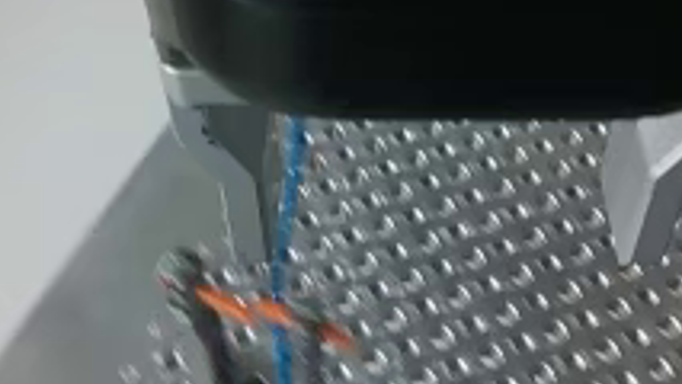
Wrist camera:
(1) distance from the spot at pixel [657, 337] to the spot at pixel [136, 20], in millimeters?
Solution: ~309 millimeters
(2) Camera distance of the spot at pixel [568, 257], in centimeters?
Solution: 40.3 centimeters.
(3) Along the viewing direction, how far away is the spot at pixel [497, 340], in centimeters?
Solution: 37.9 centimeters.
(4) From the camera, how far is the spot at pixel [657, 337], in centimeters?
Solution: Approximately 37.9 centimeters.
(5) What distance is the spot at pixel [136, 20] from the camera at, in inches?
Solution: 20.4 inches or so.
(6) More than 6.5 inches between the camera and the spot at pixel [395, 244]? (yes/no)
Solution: yes
